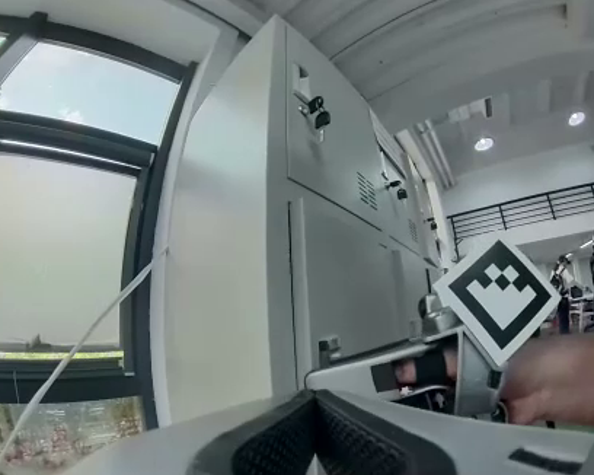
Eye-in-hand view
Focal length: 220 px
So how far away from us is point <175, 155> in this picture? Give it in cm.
76.5 cm
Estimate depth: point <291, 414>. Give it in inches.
3.0 in
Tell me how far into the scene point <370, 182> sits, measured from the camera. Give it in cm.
44.4 cm
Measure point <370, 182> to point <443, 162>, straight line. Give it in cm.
680.2 cm
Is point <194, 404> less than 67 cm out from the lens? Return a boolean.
True
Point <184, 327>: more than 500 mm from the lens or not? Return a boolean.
False
